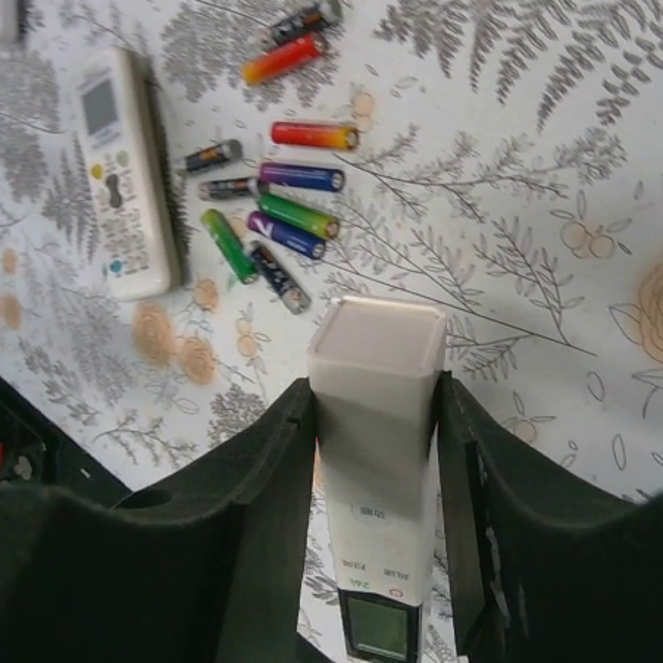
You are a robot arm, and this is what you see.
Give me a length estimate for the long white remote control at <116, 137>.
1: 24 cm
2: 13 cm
2
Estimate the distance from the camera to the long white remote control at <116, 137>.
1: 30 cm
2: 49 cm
1
